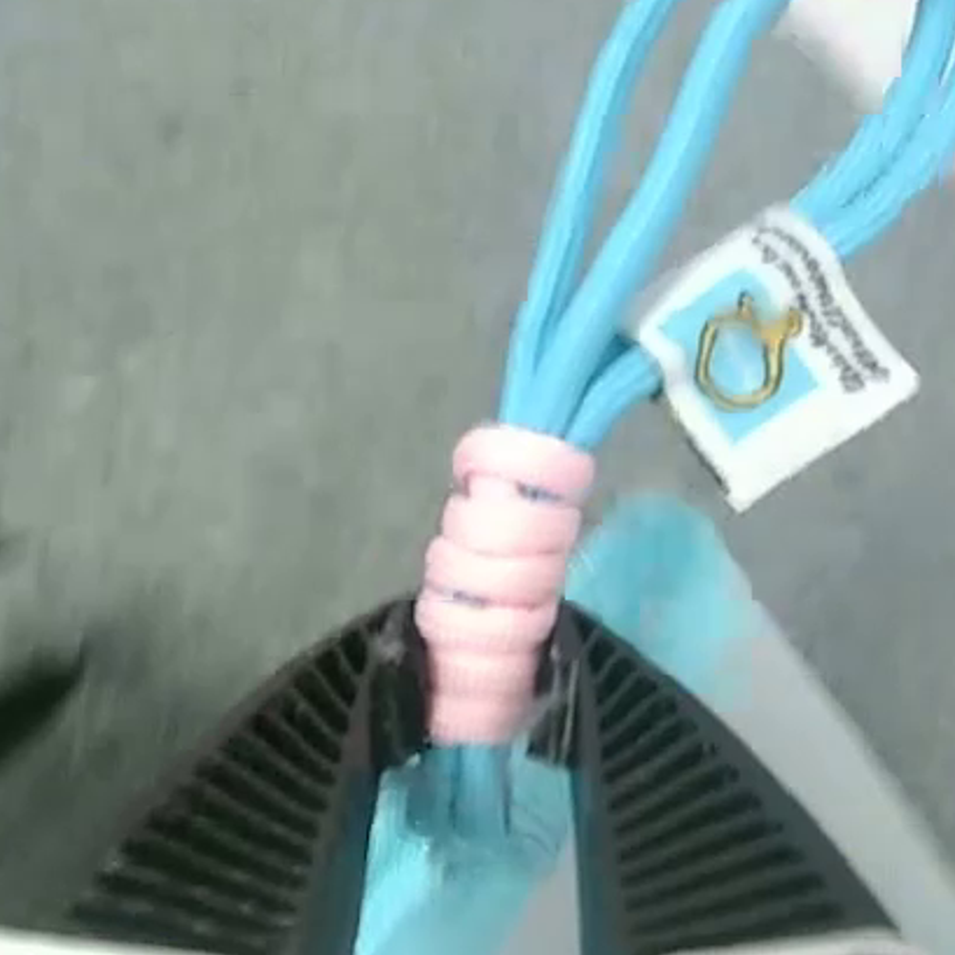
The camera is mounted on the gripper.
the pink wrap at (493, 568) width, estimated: 1.7 cm
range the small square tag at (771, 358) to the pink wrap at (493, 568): 4.1 cm
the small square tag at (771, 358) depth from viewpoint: 12.4 cm
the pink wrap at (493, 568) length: 3.8 cm
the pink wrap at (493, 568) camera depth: 12.2 cm
